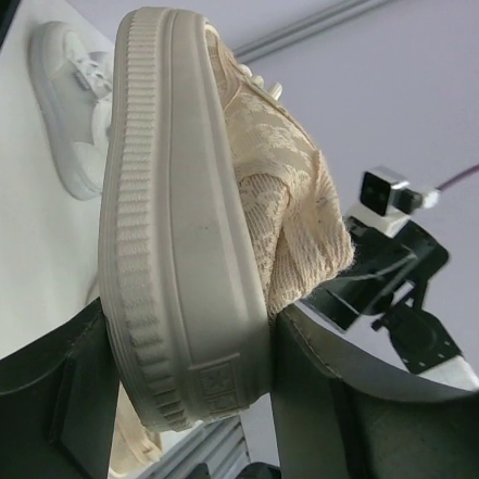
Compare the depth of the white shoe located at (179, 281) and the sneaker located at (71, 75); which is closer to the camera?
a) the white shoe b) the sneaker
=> a) the white shoe
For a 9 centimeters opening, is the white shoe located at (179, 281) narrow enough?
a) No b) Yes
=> b) Yes
